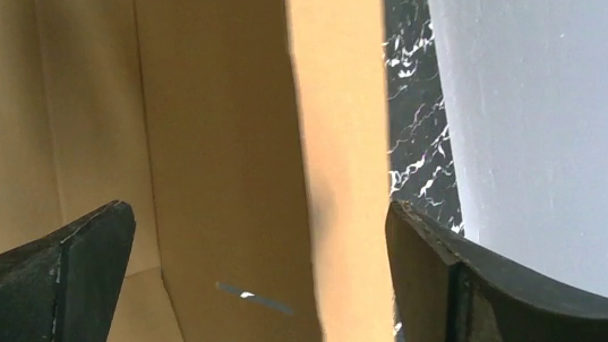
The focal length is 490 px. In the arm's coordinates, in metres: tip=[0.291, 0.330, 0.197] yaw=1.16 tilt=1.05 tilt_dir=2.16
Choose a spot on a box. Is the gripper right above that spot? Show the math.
Box: at (93, 40)
Spot straight below the gripper: (48, 174)
Gap right in the picture ≈ 0.027 m
Gap up in the picture ≈ 0.080 m
Picture right, in the arm's axes = (cos(yaw), sin(yaw)) = (cos(1.16), sin(1.16)) = (0.399, 0.917)
Picture up, in the arm's axes = (-sin(yaw), cos(yaw)) = (-0.917, 0.399)
Move = gap right · picture right + gap up · picture up = 0.027 · (0.399, 0.917) + 0.080 · (-0.917, 0.399) = (-0.063, 0.057) m
New position = tip + move = (0.291, 0.330) + (-0.063, 0.057) = (0.228, 0.387) m
Length of the move = √((-0.063)² + 0.057²) = 0.085 m
Lined up (within 0.02 m)? 0.085 ≥ 0.02, so no
